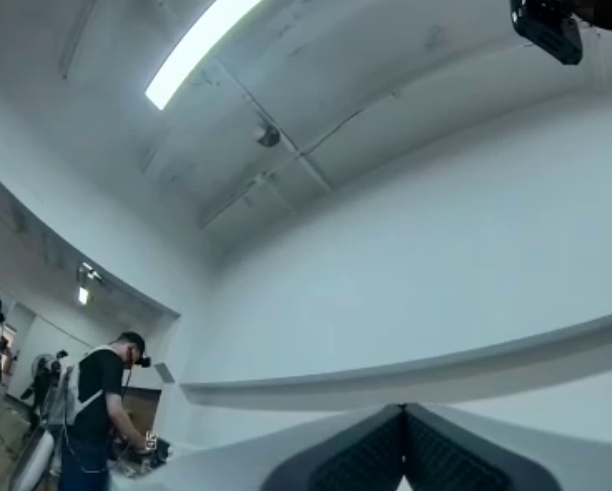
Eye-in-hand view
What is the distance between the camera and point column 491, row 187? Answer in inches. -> Somewhere near 38 in.
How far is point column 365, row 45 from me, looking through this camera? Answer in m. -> Maybe 1.46 m.
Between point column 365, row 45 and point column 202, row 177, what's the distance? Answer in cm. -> approx 195 cm
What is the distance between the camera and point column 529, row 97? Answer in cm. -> Approximately 109 cm.
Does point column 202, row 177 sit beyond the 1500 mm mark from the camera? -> yep
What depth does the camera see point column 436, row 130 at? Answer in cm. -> Maybe 151 cm.
